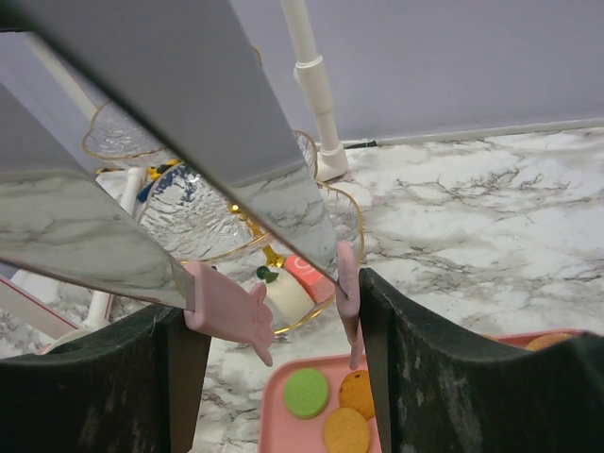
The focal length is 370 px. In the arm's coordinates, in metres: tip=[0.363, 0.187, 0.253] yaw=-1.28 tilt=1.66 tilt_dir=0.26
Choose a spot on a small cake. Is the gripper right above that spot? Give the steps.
Small cake: at (307, 386)
Going straight down, the gripper lands at: (382, 445)
Offset right in the image ≈ -0.062 m
Offset up in the image ≈ 0.054 m
Image right, in the arm's axes = (cos(yaw), sin(yaw)) = (cos(-1.28), sin(-1.28)) = (0.287, -0.958)
Image up, in the arm's axes = (-sin(yaw), cos(yaw)) = (0.958, 0.287)
Move = offset right × image right + offset up × image up = -0.062 × (0.287, -0.958) + 0.054 × (0.958, 0.287) = (0.034, 0.075) m
Goal = tip + move = (0.363, 0.187) + (0.034, 0.075) = (0.397, 0.262) m
Distance to move = √(0.034² + 0.075²) = 0.082 m
Lined up (within 0.02 m)? 0.082 ≥ 0.02, so no
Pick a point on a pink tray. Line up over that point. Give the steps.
Pink tray: at (284, 433)
Going straight down, the gripper lands at: (382, 445)
Offset right in the image ≈ -0.087 m
Offset up in the image ≈ 0.018 m
Image right, in the arm's axes = (cos(yaw), sin(yaw)) = (cos(-1.28), sin(-1.28)) = (0.287, -0.958)
Image up, in the arm's axes = (-sin(yaw), cos(yaw)) = (0.958, 0.287)
Move = offset right × image right + offset up × image up = -0.087 × (0.287, -0.958) + 0.018 × (0.958, 0.287) = (-0.008, 0.089) m
Goal = tip + move = (0.363, 0.187) + (-0.008, 0.089) = (0.355, 0.276) m
Distance to move = √((-0.008)² + 0.089²) = 0.089 m
Lined up to begin with (within 0.02 m)? 0.089 ≥ 0.02, so no
